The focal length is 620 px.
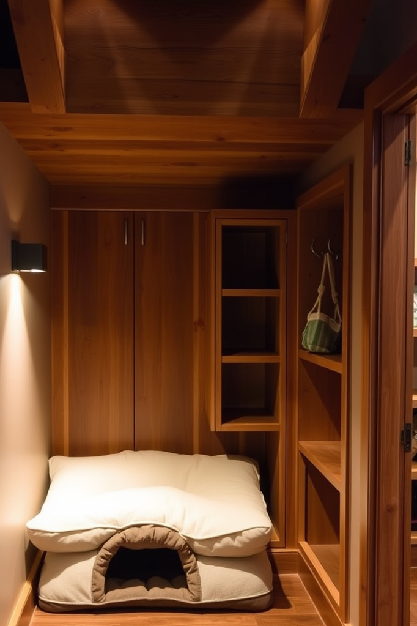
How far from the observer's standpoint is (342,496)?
8.21ft

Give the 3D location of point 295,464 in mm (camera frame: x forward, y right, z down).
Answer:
(3358, 472, 829)

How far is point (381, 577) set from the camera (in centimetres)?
217

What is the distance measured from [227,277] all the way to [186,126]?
1525 mm

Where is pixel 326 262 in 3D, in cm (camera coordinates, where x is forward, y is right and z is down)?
(313, 59, -25)

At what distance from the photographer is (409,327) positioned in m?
2.21

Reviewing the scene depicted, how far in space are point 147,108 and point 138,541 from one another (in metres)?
1.84

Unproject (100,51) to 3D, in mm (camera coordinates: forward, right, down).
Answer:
(2201, -374, -901)

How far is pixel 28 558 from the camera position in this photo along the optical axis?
2921 millimetres

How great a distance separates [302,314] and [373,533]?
137 cm

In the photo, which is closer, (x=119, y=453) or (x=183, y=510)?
(x=183, y=510)

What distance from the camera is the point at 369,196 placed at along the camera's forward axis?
222cm

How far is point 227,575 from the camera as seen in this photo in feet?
9.33

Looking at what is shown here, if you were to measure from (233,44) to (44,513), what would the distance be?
2152 mm

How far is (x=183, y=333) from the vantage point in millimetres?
3772

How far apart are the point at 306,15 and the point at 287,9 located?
0.08 metres

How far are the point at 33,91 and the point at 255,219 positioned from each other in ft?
4.89

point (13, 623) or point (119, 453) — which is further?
point (119, 453)

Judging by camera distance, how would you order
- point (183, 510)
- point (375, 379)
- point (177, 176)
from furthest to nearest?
point (177, 176) → point (183, 510) → point (375, 379)

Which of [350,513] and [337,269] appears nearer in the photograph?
[350,513]

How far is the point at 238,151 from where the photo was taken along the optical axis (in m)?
2.83

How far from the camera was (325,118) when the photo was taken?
7.67 feet

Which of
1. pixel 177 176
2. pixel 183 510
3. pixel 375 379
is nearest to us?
pixel 375 379
